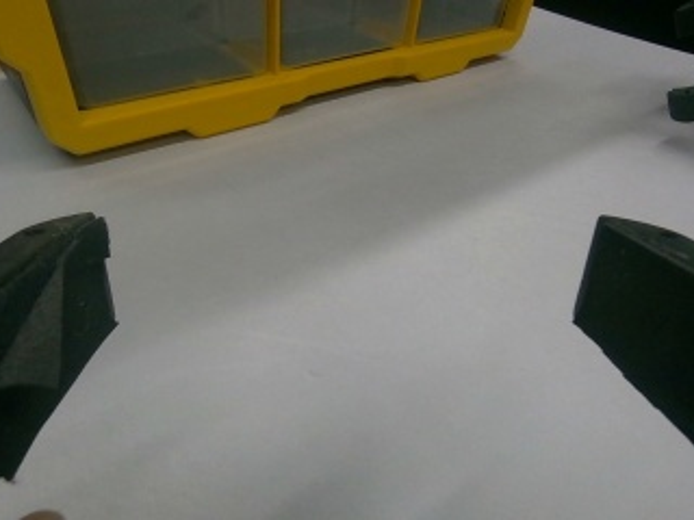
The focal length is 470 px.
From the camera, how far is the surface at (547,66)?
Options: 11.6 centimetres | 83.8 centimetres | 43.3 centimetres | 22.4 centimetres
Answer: 43.3 centimetres
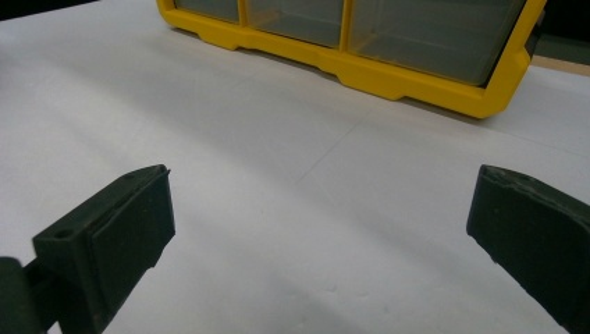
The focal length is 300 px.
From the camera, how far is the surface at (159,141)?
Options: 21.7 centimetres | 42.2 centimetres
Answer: 21.7 centimetres
